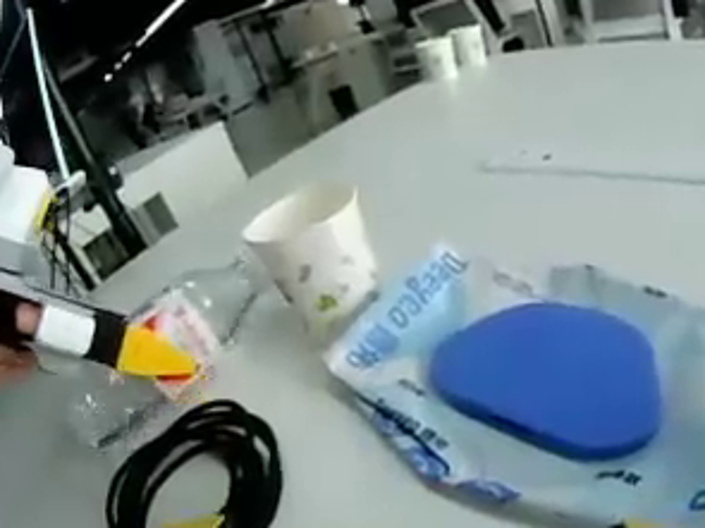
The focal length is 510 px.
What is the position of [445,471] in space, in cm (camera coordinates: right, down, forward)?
(3.5, 8.2, 18.4)

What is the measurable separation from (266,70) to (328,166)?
4.884m

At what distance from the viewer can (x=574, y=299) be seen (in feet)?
0.749

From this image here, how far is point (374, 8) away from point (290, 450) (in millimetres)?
5099

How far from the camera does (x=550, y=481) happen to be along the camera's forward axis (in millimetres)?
157

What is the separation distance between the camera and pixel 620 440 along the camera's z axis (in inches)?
6.06

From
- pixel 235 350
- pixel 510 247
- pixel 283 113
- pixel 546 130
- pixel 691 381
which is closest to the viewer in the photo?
pixel 691 381

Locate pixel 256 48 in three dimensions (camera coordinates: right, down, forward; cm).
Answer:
(-105.4, -228.0, 496.0)

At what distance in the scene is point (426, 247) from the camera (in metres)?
0.362

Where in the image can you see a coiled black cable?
(199, 464)

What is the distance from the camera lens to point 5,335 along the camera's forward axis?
9.17 inches

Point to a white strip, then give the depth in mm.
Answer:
(656, 168), 333 mm

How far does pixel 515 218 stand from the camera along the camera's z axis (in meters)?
0.347

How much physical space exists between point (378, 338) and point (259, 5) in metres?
5.427

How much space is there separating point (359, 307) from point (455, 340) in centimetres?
6.3

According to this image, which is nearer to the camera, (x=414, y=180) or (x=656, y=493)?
(x=656, y=493)

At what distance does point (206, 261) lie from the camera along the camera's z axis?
53.1 centimetres

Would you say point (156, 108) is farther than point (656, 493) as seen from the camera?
Yes

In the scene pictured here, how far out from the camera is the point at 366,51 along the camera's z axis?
13.431 feet

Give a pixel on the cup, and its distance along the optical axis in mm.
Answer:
[311,256], 258 mm
